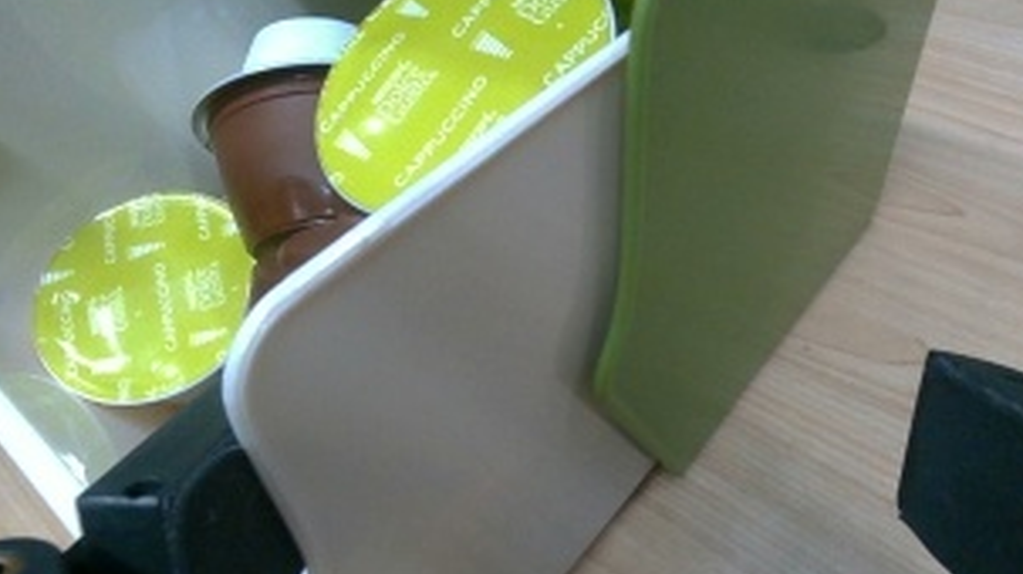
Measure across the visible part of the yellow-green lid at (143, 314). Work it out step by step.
Actual size ≈ 4.7 cm
Edge pixels: (143, 197), (143, 400)
Apparent size = 400 - 197 = 203 px
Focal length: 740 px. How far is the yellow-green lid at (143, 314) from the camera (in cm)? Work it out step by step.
Depth = focal length * actual size / apparent size = 740 * 4.7 / 203 = 17.1 cm
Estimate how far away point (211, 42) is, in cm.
17.6
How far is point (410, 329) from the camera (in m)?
0.074
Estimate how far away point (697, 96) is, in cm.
10.1
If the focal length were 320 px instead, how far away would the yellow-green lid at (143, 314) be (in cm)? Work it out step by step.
Depth = focal length * actual size / apparent size = 320 * 4.7 / 203 = 7.4 cm
